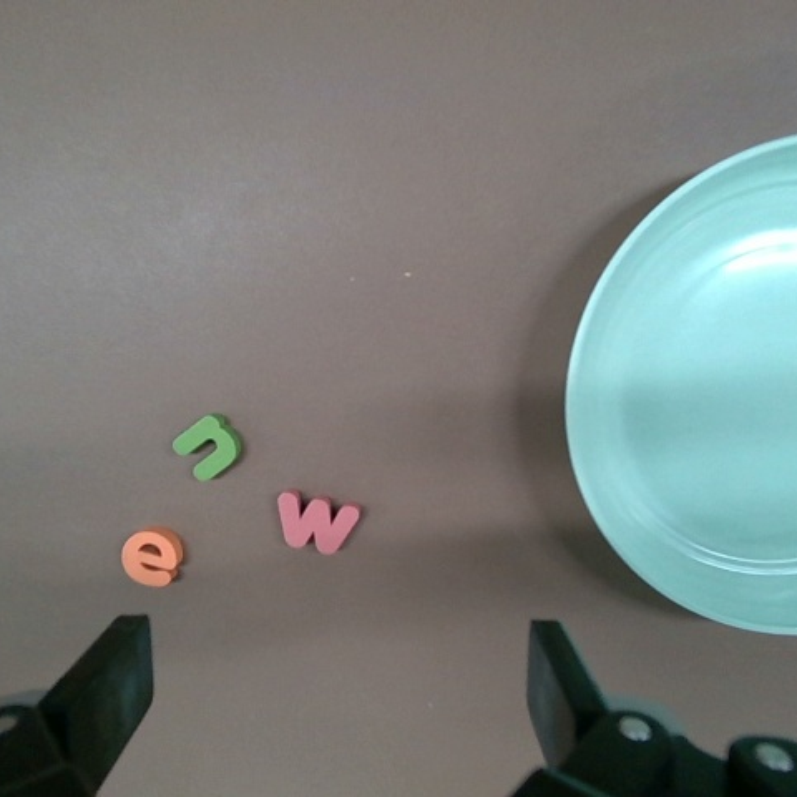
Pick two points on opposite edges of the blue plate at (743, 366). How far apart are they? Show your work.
Actual size ~ 18.7 cm
Edges: (740, 155), (740, 626)
Apparent size = 626 - 155 = 471 px
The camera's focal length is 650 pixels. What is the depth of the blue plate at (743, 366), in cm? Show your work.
Distance from the camera = focal length * actual size / apparent size = 650 * 18.7 / 471 = 25.8 cm
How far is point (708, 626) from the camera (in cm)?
29.1
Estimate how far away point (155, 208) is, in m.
0.273
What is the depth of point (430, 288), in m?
0.274
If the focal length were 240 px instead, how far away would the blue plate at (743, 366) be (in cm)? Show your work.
Distance from the camera = focal length * actual size / apparent size = 240 * 18.7 / 471 = 9.5 cm
